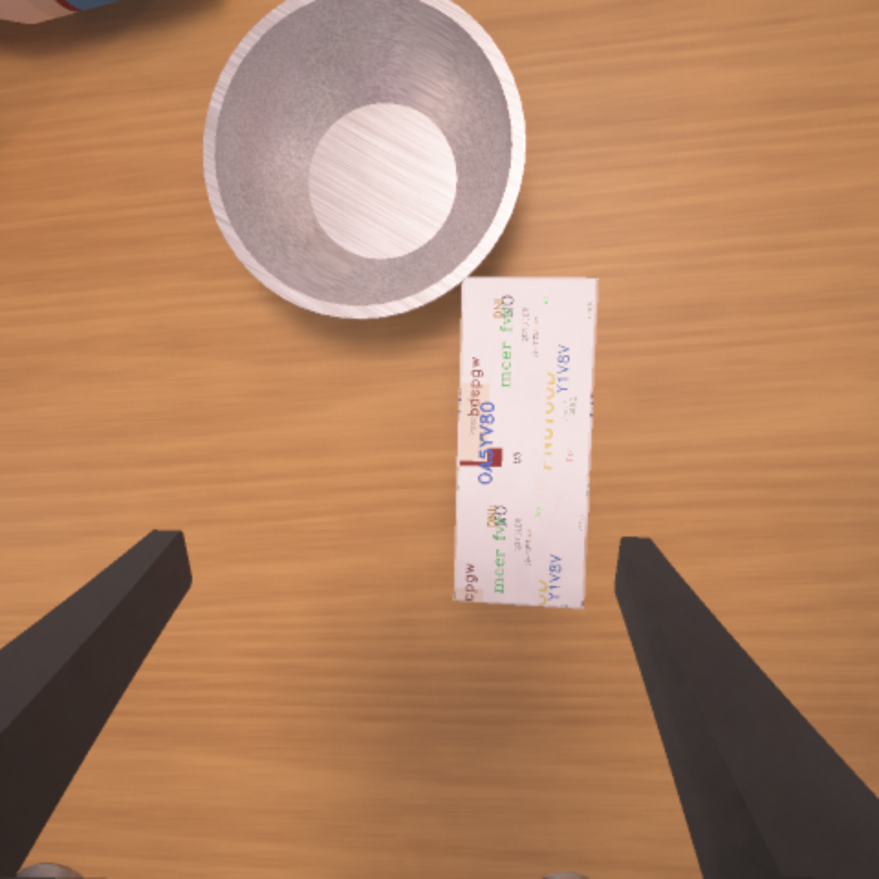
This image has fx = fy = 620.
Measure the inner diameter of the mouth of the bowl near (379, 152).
4.1 in
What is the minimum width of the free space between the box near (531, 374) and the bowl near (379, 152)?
0.3 in
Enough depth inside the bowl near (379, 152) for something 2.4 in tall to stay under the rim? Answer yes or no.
no
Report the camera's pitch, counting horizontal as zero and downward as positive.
80 deg
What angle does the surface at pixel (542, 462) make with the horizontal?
0 deg
